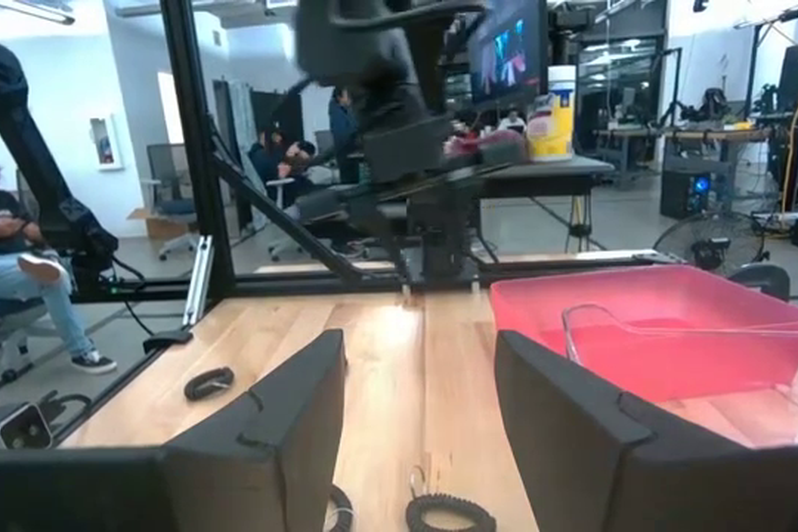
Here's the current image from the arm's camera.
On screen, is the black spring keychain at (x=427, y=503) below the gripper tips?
yes

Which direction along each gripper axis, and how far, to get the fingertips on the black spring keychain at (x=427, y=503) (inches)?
right 0.9 inches, down 8.4 inches and forward 6.2 inches

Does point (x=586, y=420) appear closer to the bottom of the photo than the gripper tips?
yes

